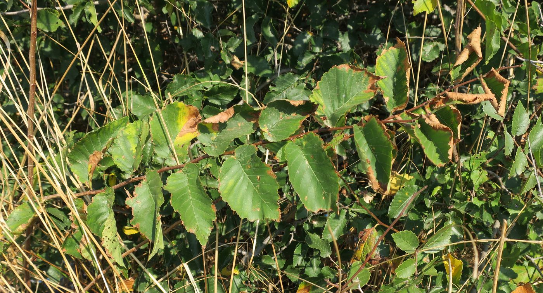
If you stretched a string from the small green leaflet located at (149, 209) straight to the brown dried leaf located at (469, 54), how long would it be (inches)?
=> 15.2
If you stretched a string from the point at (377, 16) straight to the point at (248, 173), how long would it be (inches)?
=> 14.2
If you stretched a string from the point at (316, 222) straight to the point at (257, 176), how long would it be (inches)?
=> 7.8
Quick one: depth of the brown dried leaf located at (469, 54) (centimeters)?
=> 57.1
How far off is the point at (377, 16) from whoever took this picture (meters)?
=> 0.728
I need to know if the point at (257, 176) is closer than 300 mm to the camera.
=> no
